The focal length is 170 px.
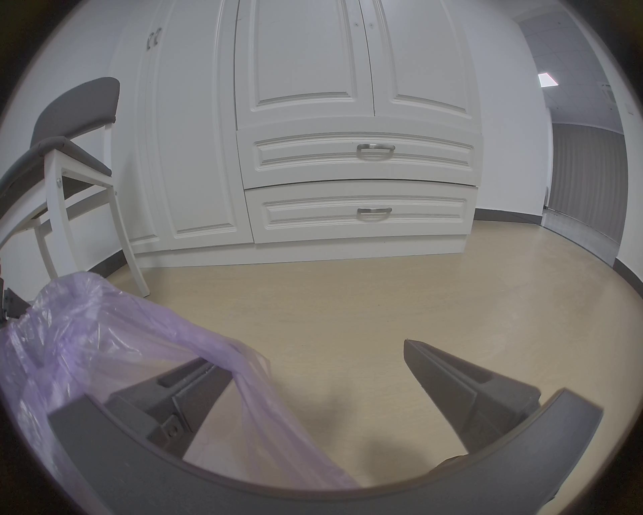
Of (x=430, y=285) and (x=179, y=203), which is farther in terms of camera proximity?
(x=179, y=203)

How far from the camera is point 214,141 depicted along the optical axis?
0.419 m

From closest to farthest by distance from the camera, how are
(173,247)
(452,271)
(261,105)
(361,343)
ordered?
(361,343)
(261,105)
(452,271)
(173,247)

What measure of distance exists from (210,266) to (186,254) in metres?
0.121

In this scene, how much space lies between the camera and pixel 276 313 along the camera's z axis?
1.252 feet

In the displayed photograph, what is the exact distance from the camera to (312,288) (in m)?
0.465

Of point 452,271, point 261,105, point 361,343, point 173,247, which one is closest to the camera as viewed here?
point 361,343

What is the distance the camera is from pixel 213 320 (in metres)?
0.362

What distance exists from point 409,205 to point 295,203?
35.8cm

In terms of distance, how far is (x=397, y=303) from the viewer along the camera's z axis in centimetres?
38.2

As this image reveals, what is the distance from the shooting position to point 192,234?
558mm

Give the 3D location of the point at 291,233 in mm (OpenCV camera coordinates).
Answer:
(-97, -78, 555)

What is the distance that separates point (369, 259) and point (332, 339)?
35.3 centimetres

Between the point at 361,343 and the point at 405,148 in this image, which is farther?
the point at 405,148

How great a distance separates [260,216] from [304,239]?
0.525 feet

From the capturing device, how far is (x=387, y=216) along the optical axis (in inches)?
20.51

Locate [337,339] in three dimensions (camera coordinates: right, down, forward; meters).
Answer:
(0.030, 0.153, 0.308)

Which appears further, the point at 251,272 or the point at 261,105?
the point at 251,272

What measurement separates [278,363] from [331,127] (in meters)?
0.563

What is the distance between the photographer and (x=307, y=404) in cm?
20.1

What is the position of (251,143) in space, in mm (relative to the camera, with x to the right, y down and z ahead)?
(-203, -330, 424)

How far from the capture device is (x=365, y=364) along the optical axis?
25.4 centimetres

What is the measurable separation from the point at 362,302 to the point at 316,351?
0.546 ft
